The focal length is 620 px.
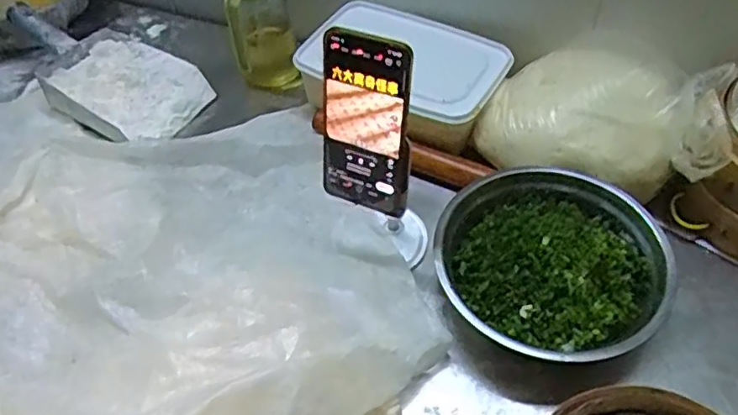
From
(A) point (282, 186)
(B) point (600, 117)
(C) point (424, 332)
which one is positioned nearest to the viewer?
(C) point (424, 332)

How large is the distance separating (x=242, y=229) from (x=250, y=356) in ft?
0.602

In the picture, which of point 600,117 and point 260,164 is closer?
point 600,117

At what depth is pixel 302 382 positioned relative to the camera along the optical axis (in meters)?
0.470

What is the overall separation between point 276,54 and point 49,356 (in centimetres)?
46.4

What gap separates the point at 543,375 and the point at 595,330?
6.2 cm

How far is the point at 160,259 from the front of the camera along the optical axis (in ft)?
1.881

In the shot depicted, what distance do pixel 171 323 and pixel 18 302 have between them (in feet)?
0.501

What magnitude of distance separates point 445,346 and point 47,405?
0.334m

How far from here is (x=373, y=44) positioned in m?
0.476

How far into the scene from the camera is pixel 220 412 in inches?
17.68

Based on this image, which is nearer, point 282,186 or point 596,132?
point 596,132

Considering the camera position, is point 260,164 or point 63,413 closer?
point 63,413

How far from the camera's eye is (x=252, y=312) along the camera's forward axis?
1.712 feet

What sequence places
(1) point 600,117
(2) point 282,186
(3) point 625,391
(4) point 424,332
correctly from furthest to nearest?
(2) point 282,186 → (1) point 600,117 → (4) point 424,332 → (3) point 625,391

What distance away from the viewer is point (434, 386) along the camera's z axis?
546mm

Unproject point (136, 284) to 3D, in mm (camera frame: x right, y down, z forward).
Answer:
(-205, 68, 548)

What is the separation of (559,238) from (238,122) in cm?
41.7

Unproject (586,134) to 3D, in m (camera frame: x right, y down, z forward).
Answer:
(0.215, -0.072, 0.613)

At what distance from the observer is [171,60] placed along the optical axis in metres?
0.798

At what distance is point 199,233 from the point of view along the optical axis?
61.4 centimetres

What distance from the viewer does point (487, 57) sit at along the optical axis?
710 mm

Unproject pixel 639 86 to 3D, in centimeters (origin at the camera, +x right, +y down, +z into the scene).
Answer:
(25.8, -11.5, 59.3)
